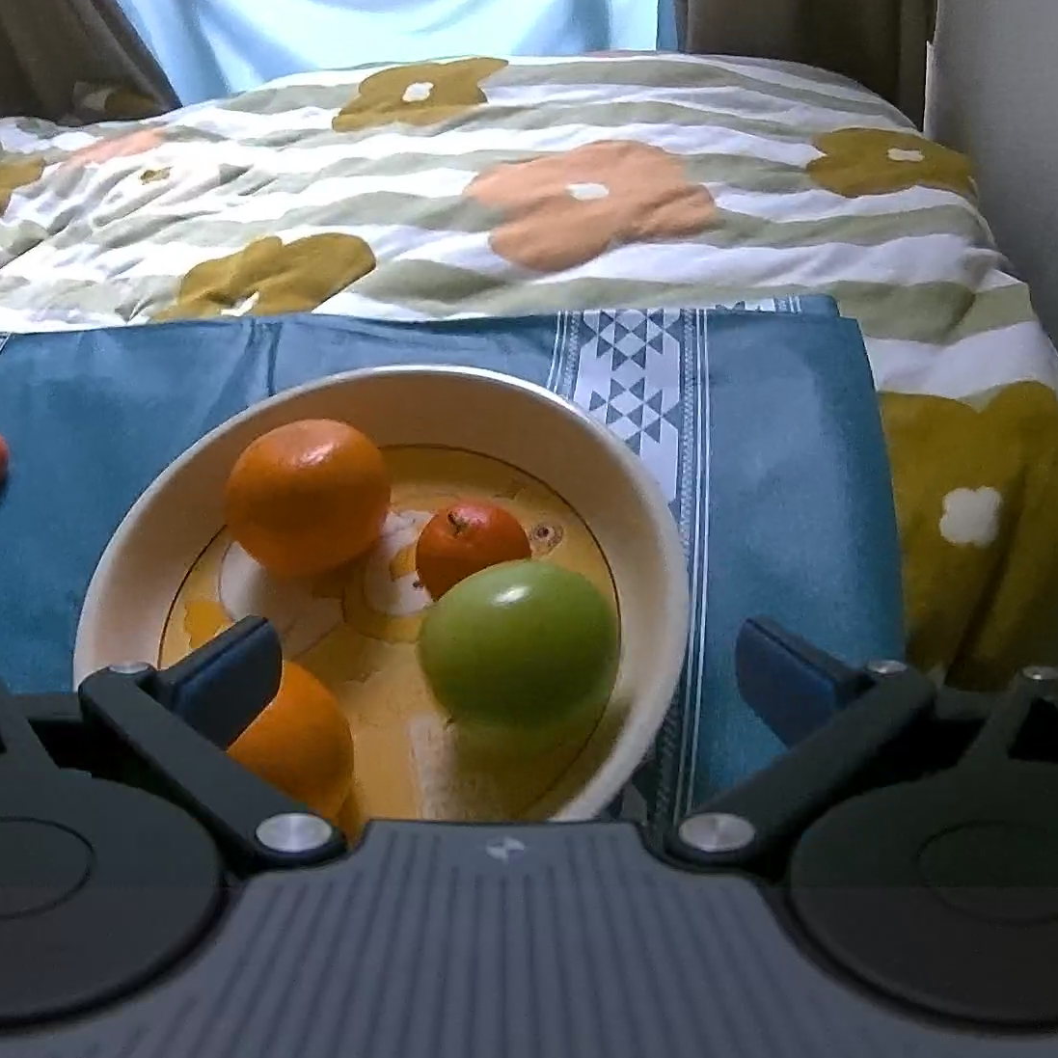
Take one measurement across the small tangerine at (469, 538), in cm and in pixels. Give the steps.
Actual size: about 3.6 cm
Endpoints: (415, 564), (516, 517)
Size in the image = sqrt((516 - 415)^2 + (564 - 517)^2) = 111 px
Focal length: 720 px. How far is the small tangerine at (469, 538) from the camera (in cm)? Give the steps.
Distance from the camera = focal length * actual size / size in the image = 720 * 3.6 / 111 = 23.4 cm
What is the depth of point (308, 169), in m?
0.959
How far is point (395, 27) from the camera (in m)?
1.365
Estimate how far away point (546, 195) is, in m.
0.786
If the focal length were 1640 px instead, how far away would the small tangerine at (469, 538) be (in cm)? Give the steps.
Distance from the camera = focal length * actual size / size in the image = 1640 * 3.6 / 111 = 53.2 cm
